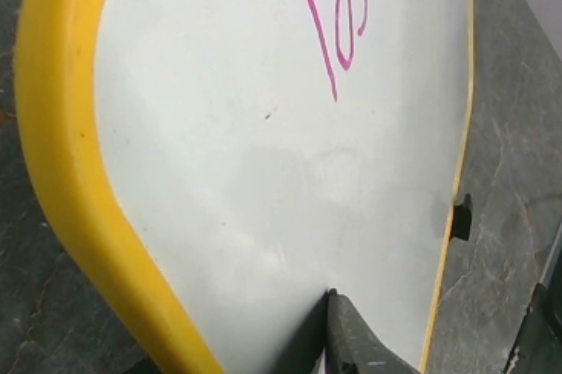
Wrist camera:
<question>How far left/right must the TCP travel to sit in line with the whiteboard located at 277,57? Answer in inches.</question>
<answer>Right: 0.1 inches</answer>
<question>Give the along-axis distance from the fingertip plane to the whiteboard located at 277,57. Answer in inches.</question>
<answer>Around 0.4 inches</answer>
